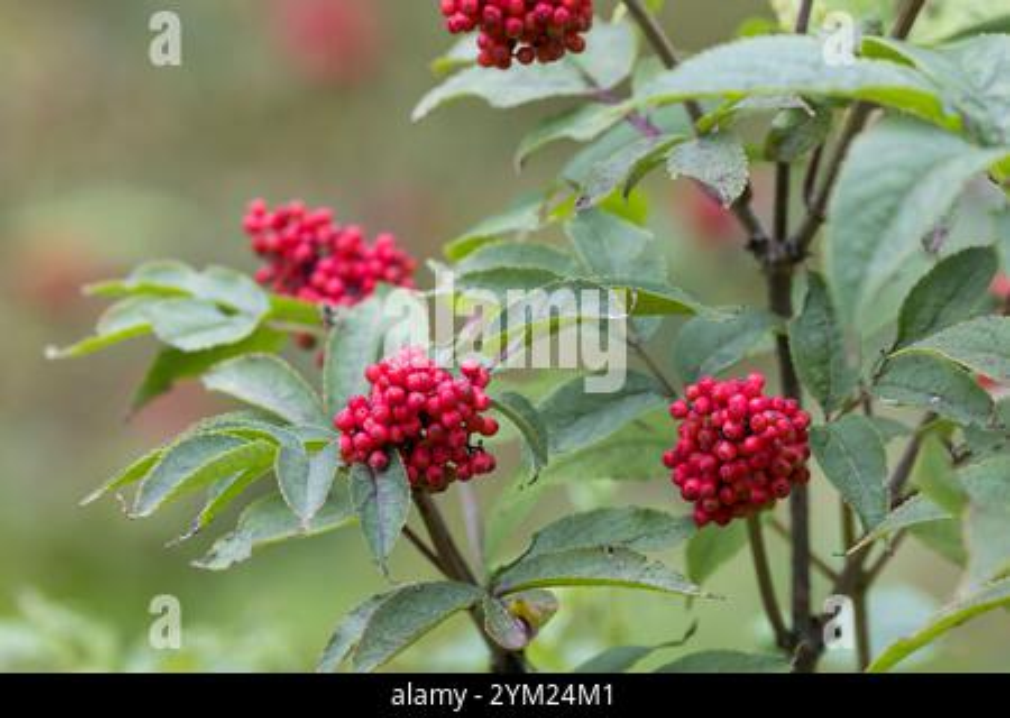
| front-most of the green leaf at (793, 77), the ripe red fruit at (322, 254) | The green leaf. |
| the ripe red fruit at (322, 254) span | 5.5 cm. |
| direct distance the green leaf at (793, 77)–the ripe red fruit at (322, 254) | 28.4 cm. |
